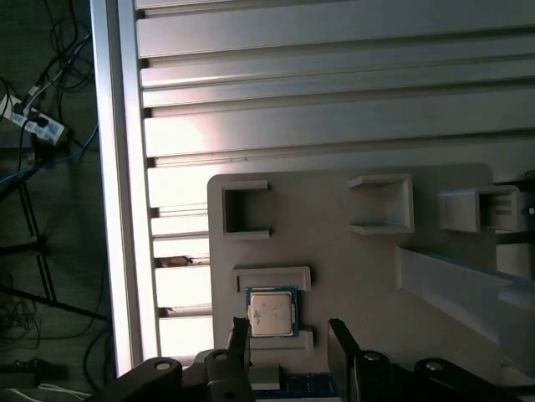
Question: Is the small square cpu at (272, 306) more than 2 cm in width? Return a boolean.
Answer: true

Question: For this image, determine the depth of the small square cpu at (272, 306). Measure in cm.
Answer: 23.9 cm

